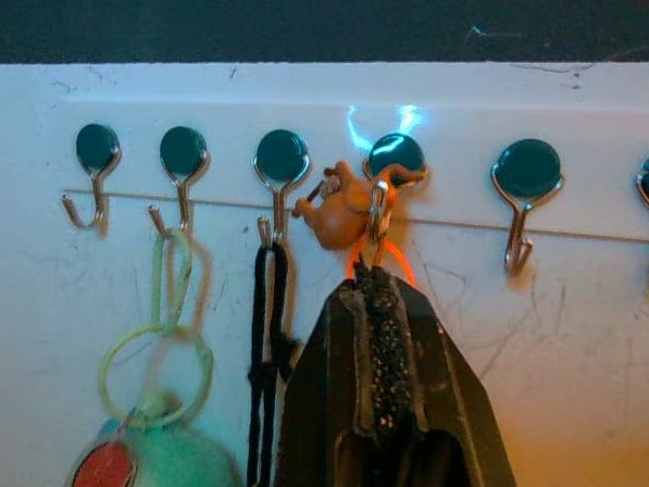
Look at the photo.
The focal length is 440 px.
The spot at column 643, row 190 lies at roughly 12.1 centimetres from the camera.
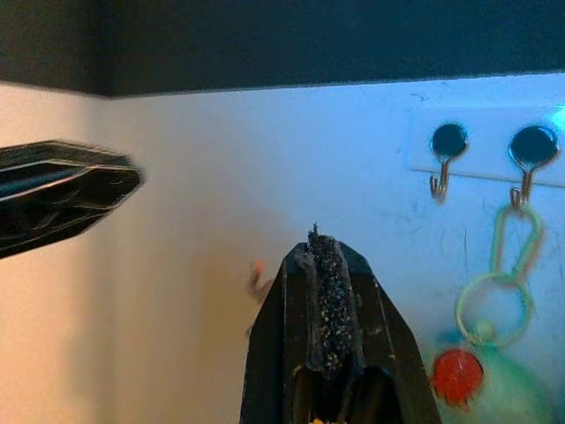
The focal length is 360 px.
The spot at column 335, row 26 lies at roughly 21.2 centimetres from the camera.
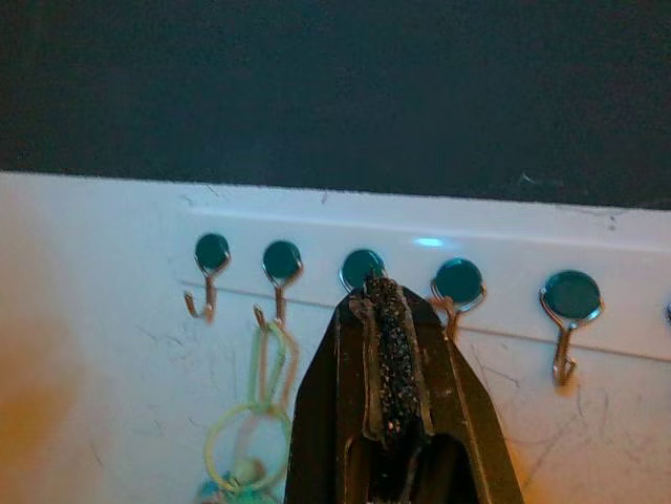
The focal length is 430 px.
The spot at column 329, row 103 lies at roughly 19.6 centimetres from the camera.
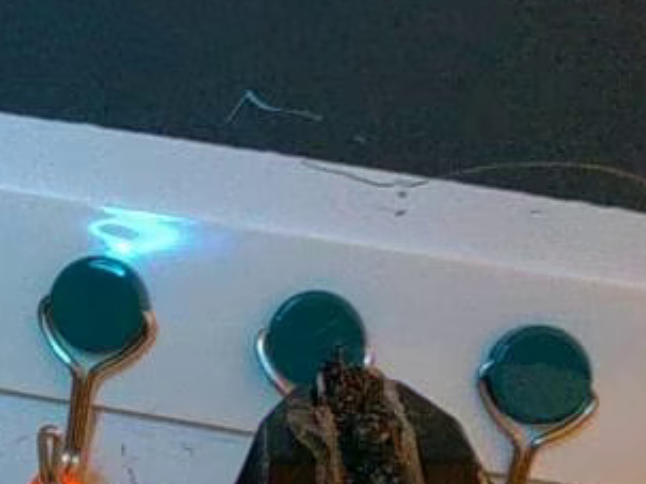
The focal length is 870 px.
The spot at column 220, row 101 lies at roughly 16.0 centimetres from the camera.
